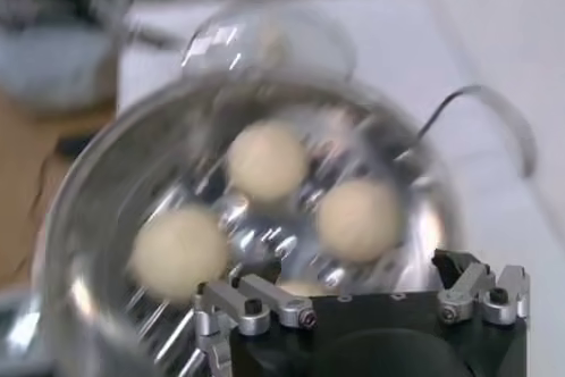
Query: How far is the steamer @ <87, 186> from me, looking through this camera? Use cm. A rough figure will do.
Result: 29 cm.
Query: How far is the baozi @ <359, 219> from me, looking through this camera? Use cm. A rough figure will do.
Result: 30 cm.
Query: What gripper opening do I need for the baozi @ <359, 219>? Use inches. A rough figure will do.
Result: 3 in.
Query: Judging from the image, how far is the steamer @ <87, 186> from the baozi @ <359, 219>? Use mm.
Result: 215 mm.
